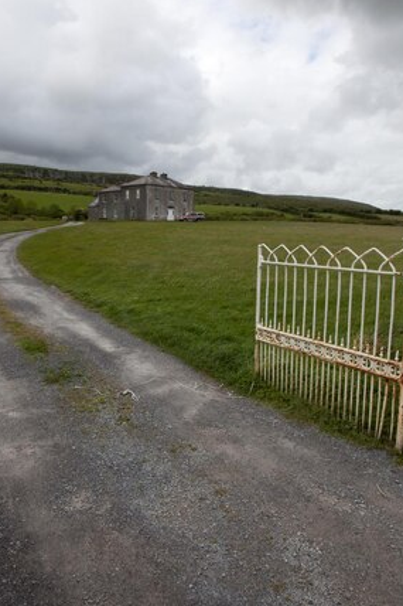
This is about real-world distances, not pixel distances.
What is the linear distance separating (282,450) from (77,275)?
14.6 metres

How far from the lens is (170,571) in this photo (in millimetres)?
3508

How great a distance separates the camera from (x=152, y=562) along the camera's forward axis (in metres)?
3.58

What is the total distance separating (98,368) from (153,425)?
247 centimetres

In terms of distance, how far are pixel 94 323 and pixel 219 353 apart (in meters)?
4.31

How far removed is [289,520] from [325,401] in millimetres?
2442

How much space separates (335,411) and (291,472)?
1.63m

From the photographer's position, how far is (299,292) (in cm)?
1419

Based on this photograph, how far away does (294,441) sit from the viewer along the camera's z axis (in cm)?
549

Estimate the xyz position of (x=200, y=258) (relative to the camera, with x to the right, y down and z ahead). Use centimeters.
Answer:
(-9, -247, 2243)

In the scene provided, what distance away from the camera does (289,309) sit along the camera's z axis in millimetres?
11725

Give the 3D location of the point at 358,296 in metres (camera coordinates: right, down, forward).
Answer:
(4.92, -0.24, 13.19)

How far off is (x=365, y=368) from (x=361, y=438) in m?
0.89

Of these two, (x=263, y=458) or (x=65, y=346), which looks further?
(x=65, y=346)

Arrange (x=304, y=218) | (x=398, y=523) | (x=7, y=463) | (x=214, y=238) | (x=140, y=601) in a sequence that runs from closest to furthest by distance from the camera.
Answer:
(x=140, y=601)
(x=398, y=523)
(x=7, y=463)
(x=214, y=238)
(x=304, y=218)

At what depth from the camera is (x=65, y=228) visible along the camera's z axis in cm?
4828

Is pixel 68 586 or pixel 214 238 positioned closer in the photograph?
pixel 68 586

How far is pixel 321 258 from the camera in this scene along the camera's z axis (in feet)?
75.0

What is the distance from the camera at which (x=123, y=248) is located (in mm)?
27354

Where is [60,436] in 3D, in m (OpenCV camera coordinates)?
(-1.81, 1.69, 5.47)

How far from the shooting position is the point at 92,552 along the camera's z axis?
366cm

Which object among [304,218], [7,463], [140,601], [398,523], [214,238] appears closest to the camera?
[140,601]
